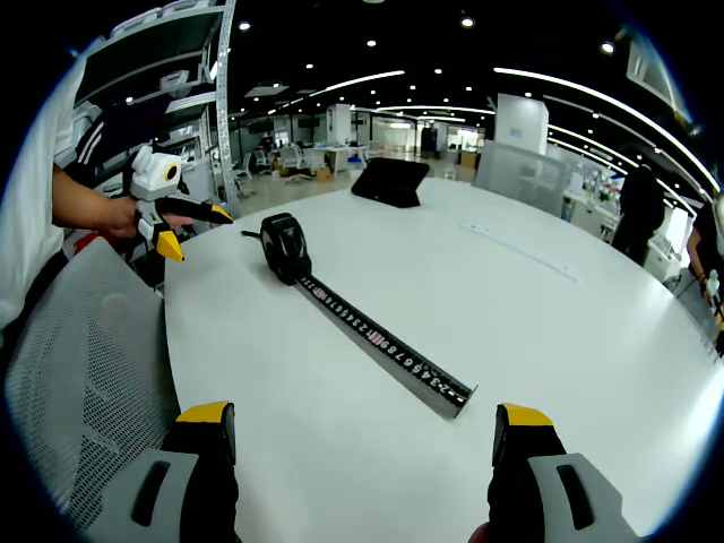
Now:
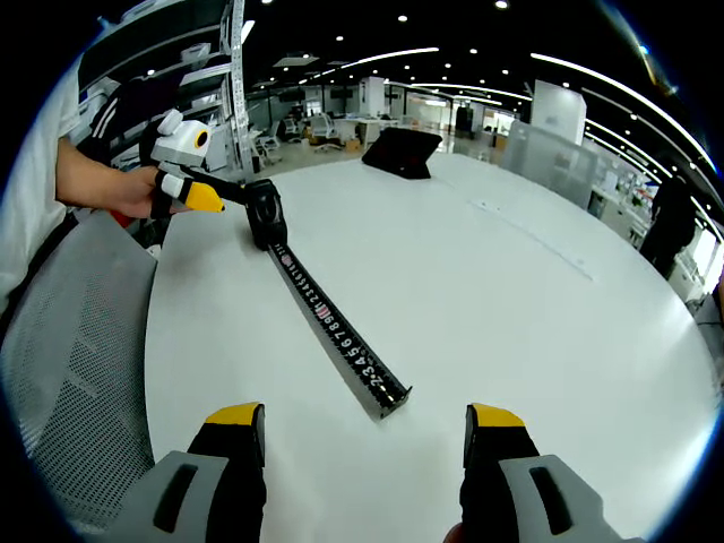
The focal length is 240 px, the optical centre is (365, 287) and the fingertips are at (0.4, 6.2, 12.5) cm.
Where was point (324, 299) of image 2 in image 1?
[374, 327]
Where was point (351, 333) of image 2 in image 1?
[410, 353]
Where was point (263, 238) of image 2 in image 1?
[287, 272]
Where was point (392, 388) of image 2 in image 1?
[459, 391]
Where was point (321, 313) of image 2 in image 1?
[375, 340]
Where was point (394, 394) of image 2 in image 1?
[462, 395]
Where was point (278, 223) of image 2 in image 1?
[303, 257]
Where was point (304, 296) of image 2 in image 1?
[352, 326]
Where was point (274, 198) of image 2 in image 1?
[298, 232]
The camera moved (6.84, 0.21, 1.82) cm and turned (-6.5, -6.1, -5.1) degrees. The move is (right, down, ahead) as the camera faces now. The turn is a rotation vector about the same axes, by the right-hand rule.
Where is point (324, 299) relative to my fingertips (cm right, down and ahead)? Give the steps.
Same point in image 1: (374, 327)
Lens distortion: small
Corrected for the turn = (374, 327) rotated by (6.5, 6.1, 5.1) degrees = (397, 301)
Shift in x = 397 - 324 = 73 px
Pixels from centre = 397 - 365 = 32 px
Depth = (focal length * move right - pixels from centre * move ahead) / shift = (240 * 6.84 - 32 * 1.82) / 73 = (1641.6 - 58.24) / 73 = 1583.36 / 73 = 21.7 cm
Right of the camera = (x - centre x) * depth / focal length = (324 - 365) * 21.7 / 240 = -3.7 cm
Down from the camera = (y - centre y) * depth / focal length = (299 - 287) * 21.7 / 240 = 1.1 cm
Offset = (right, down, depth) - fingertips = (-3.7, 1.1, 21.7) - (0.4, 6.2, 12.5) = (-4.1, -5.1, 9.2) cm
If I closed now, would that point be between the fingertips? no
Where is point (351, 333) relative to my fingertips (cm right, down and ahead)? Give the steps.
Same point in image 1: (410, 353)
Lens distortion: small
Corrected for the turn = (410, 353) rotated by (6.5, 6.1, 5.1) degrees = (431, 331)
Shift in x = 431 - 351 = 80 px
Pixels from centre = 431 - 365 = 66 px
Depth = (focal length * move right - pixels from centre * move ahead) / shift = (240 * 6.84 - 66 * 1.82) / 80 = (1641.6 - 120.12) / 80 = 1521.48 / 80 = 19.0 cm
Right of the camera = (x - centre x) * depth / focal length = (351 - 365) * 19.0 / 240 = -1.1 cm
Down from the camera = (y - centre y) * depth / focal length = (333 - 287) * 19.0 / 240 = 3.6 cm
Offset = (right, down, depth) - fingertips = (-1.1, 3.6, 19.0) - (0.4, 6.2, 12.5) = (-1.5, -2.6, 6.5) cm
If I closed now, would that point be between the fingertips? no
